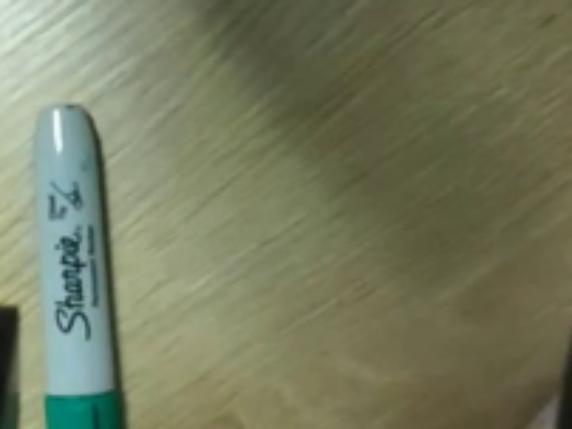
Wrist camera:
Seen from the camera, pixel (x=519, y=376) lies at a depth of 0.331 m.
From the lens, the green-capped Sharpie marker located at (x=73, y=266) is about 0.304 m away.
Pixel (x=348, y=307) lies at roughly 0.325 m from the camera.
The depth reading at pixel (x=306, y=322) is 0.323 m.
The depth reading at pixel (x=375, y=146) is 0.323 m.
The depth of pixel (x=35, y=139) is 0.307 m.
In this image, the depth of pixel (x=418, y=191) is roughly 0.325 m.
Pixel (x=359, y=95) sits 0.322 m from the camera.
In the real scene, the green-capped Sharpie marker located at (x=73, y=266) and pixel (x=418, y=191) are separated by 0.107 m, point to point.
